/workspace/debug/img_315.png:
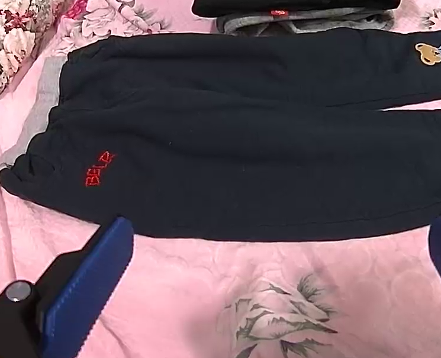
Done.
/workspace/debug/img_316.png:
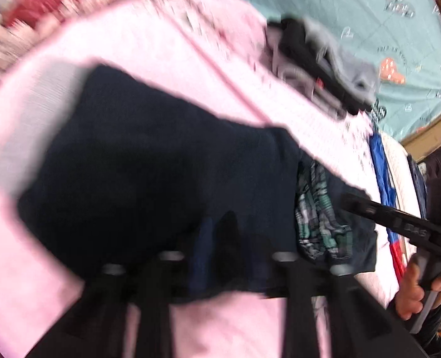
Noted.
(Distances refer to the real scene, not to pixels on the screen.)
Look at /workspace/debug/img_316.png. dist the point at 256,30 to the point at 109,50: 34.6 centimeters
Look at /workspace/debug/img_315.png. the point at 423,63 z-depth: 38.5 centimeters
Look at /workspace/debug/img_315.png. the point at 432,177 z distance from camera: 29.8 centimeters
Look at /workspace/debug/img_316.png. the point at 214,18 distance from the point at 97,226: 41.0 centimeters
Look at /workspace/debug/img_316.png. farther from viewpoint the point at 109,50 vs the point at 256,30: The point at 256,30
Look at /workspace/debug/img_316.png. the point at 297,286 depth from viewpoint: 6.3 centimeters
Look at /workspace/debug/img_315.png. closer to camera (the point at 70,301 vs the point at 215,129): The point at 70,301
